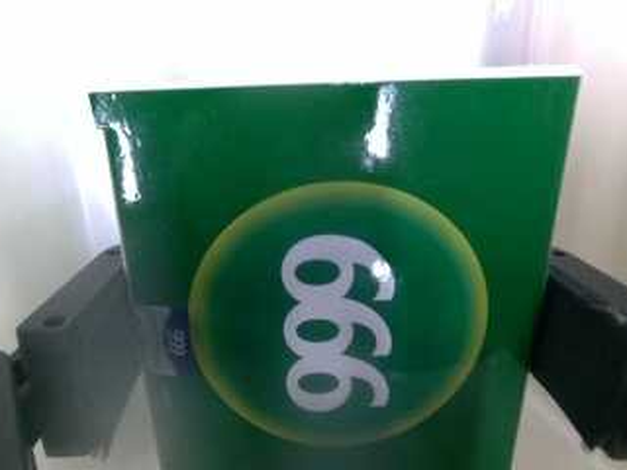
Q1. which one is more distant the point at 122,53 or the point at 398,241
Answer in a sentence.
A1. Between the point at 122,53 and the point at 398,241, the greater distance from the camera belongs to the point at 122,53.

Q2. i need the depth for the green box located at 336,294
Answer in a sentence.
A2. Seen from the camera, the green box located at 336,294 lies at a depth of 7.1 centimeters.

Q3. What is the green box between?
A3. The two black gripper fingers

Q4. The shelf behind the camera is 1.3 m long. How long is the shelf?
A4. 1.3 m

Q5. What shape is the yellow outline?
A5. A circle or oval

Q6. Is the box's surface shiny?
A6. Yes, it shows bright reflections.

